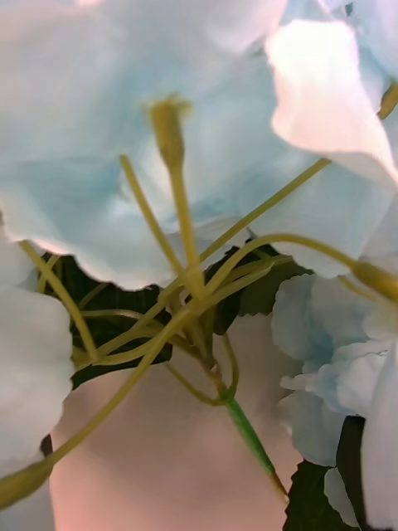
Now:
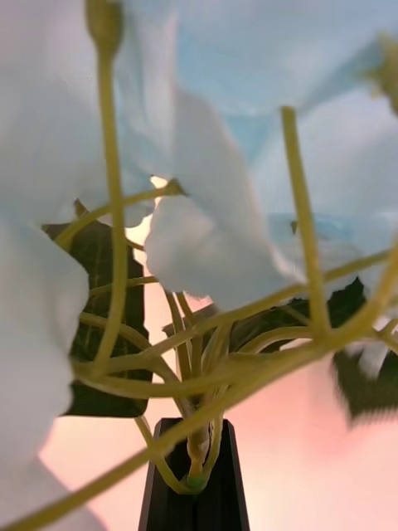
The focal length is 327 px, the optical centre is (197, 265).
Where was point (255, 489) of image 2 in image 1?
out of view
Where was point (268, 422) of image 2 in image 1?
out of view
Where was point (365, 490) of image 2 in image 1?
out of view
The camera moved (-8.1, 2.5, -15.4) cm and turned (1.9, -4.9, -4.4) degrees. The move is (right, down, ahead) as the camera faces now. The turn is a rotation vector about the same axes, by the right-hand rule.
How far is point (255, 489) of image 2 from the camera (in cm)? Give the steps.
Match in image 1: out of view, so can't triangulate
Estimated depth ≈ 28.2 cm
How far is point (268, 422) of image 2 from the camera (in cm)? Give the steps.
Match in image 1: out of view, so can't triangulate
Estimated depth ≈ 28.4 cm
